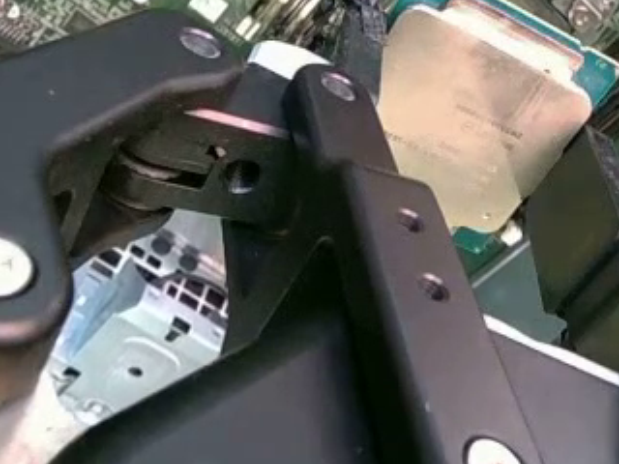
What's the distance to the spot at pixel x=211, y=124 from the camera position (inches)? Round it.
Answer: Measured from the camera, the spot at pixel x=211, y=124 is 4 inches away.
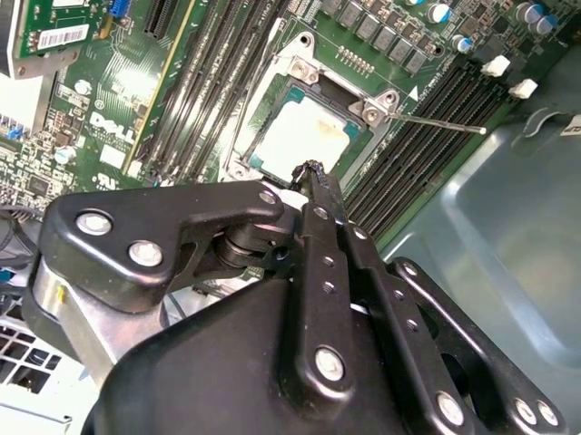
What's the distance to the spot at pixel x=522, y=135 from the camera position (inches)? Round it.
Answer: Measured from the camera, the spot at pixel x=522, y=135 is 8 inches away.
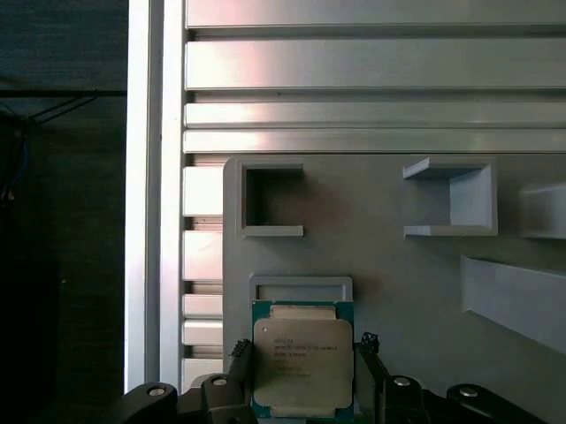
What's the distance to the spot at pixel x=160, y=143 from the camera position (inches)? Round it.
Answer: Measured from the camera, the spot at pixel x=160, y=143 is 9 inches away.
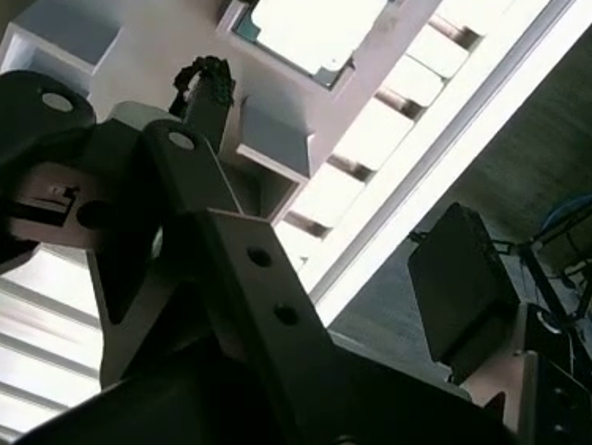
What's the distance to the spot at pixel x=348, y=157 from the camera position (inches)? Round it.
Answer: Measured from the camera, the spot at pixel x=348, y=157 is 12 inches away.
